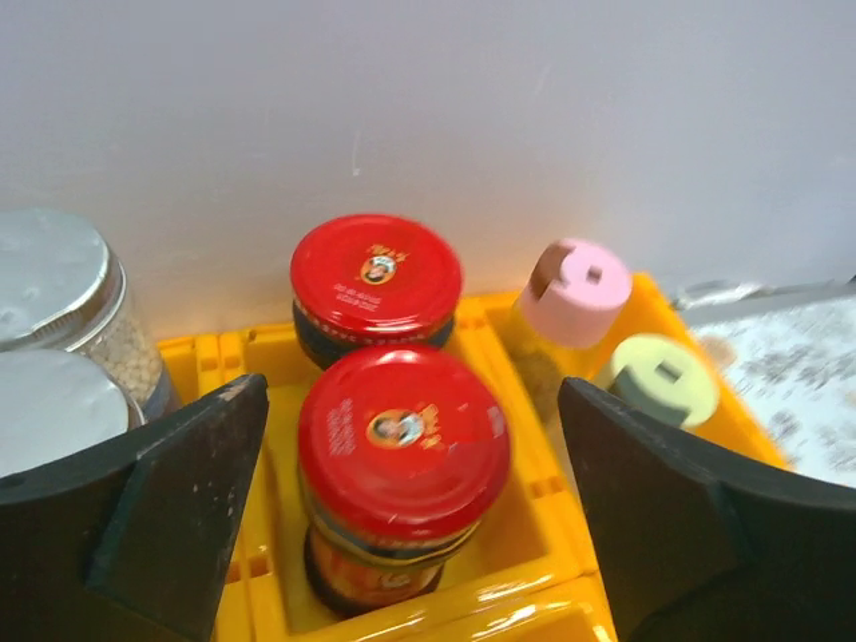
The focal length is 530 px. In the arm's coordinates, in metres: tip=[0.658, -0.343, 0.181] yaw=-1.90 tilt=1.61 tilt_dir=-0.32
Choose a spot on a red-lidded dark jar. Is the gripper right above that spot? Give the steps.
Red-lidded dark jar: pixel (405, 448)
Where the gripper would land: (405, 414)
Offset right in the picture ≈ 0.001 m
Offset up in the picture ≈ -0.011 m
Picture right, in the arm's axes = (cos(yaw), sin(yaw)) = (cos(-1.90), sin(-1.90)) = (-0.323, -0.946)
Picture up, in the arm's axes = (-sin(yaw), cos(yaw)) = (0.946, -0.323)
Move = offset right · picture right + offset up · picture up = 0.001 · (-0.323, -0.946) + (-0.011) · (0.946, -0.323) = (-0.011, 0.003) m
New position = tip + move = (0.658, -0.343) + (-0.011, 0.003) = (0.647, -0.340) m
Distance to move = √((-0.011)² + 0.003²) = 0.011 m
Lined up (within 0.02 m)? 0.011 < 0.02, so yes
